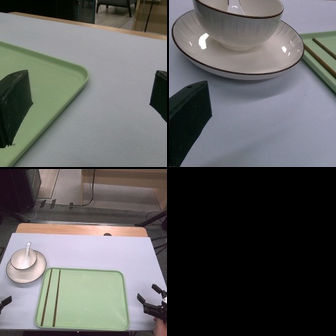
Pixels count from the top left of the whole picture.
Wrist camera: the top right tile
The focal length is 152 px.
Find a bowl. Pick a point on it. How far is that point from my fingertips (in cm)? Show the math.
Where the fingertips would meet: pixel (282, 86), depth ≈ 11.2 cm
Bowl: pixel (238, 19), depth ≈ 15.7 cm
Forward = object depth − fingertip depth = 15.7 − 11.2 = 4.5 cm
Right of the fingertips ≈ -4.2 cm
Down from the fingertips ≈ -6.9 cm
Distance = √(forward² + right² + down²) = √(4.5² + (-4.2)² + (-6.9)²) = 9.2 cm
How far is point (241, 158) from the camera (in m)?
0.133
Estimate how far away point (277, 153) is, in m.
0.143
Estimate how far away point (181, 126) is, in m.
0.062
